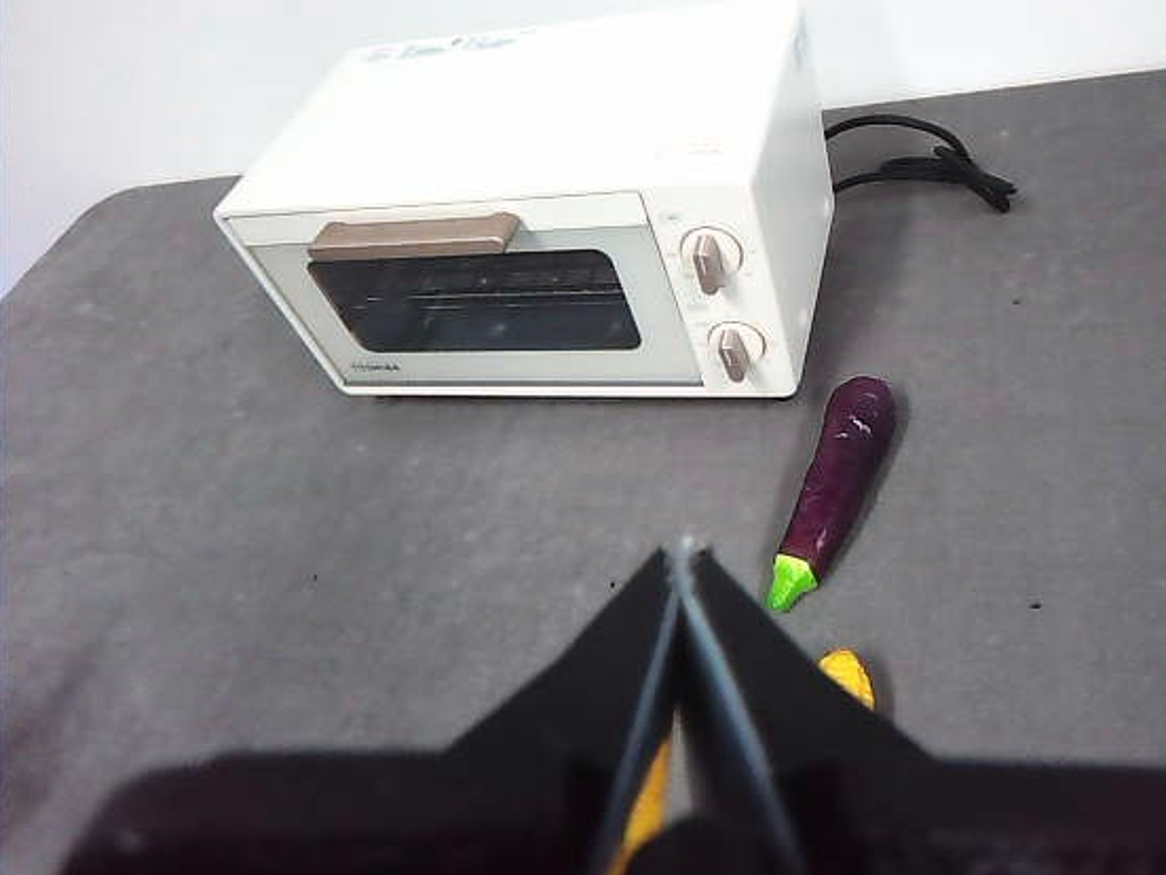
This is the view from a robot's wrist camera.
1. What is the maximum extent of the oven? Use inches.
approx. 16.1 in
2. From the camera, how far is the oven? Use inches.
approx. 21.7 in
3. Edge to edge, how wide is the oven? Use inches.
approx. 10.3 in
